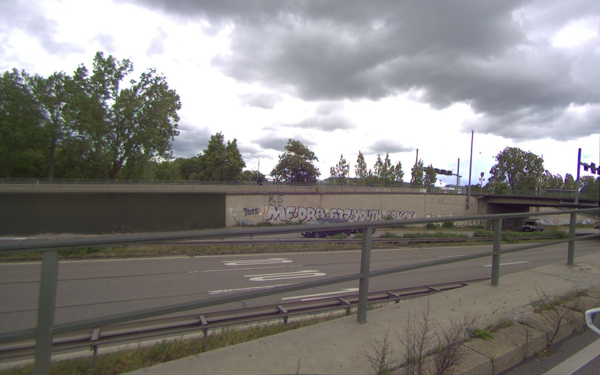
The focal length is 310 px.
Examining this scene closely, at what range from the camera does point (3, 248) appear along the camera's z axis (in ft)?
45.5

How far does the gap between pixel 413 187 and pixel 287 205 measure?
33345 millimetres

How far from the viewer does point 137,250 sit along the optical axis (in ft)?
54.1

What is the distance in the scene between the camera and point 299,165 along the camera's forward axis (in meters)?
49.0

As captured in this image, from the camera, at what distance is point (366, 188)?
4535 cm

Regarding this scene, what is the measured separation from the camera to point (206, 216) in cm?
3307

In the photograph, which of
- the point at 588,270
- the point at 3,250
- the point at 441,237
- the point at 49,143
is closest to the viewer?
the point at 588,270

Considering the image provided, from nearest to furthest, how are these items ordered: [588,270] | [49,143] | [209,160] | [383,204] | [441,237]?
[588,270] < [441,237] < [49,143] < [209,160] < [383,204]

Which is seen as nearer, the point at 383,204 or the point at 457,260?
the point at 457,260

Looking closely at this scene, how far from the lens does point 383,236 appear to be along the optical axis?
26.4m

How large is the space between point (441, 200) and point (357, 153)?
1723 cm

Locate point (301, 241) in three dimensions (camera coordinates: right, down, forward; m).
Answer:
(-0.04, 3.67, 22.84)

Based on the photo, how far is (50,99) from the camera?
31.1 m

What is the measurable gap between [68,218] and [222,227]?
13.1 meters

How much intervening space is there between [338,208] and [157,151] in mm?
29025

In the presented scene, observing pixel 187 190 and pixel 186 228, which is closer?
pixel 186 228

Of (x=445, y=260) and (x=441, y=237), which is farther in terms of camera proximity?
(x=441, y=237)

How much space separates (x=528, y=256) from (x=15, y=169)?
5910cm

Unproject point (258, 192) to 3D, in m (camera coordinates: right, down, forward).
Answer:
(-5.12, 0.32, 36.15)

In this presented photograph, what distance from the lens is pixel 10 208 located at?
25038 millimetres

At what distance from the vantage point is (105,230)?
967 inches

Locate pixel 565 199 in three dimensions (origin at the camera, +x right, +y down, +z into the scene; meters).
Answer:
(44.00, 1.58, 51.43)

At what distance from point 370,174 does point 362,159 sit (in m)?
14.1
